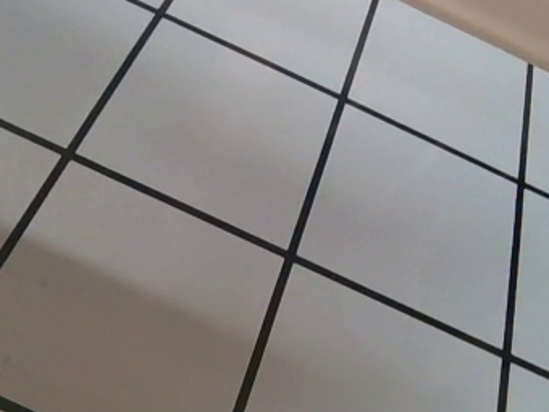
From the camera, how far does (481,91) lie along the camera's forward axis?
1.204ft

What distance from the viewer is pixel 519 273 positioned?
30.2 centimetres

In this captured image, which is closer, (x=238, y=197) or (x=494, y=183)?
(x=238, y=197)

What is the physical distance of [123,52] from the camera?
0.962 ft

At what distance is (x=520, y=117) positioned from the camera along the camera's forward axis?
366 mm

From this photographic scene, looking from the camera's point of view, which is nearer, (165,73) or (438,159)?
(165,73)

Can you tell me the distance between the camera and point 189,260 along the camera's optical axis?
0.25 meters

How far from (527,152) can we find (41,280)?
0.26 m

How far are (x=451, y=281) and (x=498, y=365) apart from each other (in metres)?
0.04

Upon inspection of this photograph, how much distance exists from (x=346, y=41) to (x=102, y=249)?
186mm

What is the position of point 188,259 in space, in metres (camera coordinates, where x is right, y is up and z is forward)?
(-0.034, -0.021, 0.246)

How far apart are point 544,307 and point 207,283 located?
156 millimetres

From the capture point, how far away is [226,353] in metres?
0.23

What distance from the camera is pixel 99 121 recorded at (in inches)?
10.52

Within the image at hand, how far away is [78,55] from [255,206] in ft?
0.35

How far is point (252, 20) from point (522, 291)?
18.6 centimetres

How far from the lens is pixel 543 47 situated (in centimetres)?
41.0

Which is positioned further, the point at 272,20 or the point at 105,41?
the point at 272,20

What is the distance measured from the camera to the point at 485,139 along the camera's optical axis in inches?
13.62

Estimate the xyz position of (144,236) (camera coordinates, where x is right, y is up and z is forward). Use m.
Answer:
(-0.051, -0.012, 0.245)

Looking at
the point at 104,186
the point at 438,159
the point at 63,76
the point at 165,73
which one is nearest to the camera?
the point at 104,186

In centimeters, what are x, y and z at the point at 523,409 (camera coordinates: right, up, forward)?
(9.9, -8.2, 26.3)

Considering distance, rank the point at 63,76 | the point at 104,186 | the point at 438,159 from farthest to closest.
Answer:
the point at 438,159 → the point at 63,76 → the point at 104,186
